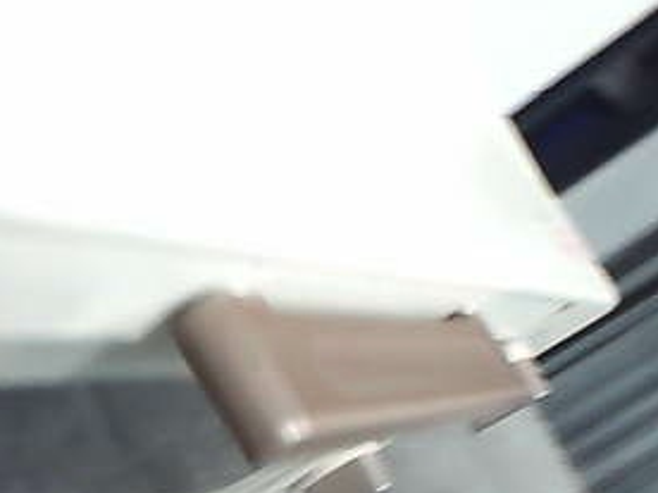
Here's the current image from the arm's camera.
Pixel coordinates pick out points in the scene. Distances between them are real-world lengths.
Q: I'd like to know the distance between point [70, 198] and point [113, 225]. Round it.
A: 0.01 m
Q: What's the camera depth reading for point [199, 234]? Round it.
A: 0.15 m
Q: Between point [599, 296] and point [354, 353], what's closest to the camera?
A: Point [354, 353]
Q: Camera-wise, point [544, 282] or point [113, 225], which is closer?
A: Point [113, 225]
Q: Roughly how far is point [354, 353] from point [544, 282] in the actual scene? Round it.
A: 0.13 m
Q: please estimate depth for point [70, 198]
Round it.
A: 0.13 m
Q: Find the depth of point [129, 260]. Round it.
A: 0.15 m
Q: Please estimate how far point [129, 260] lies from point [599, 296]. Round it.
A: 0.27 m
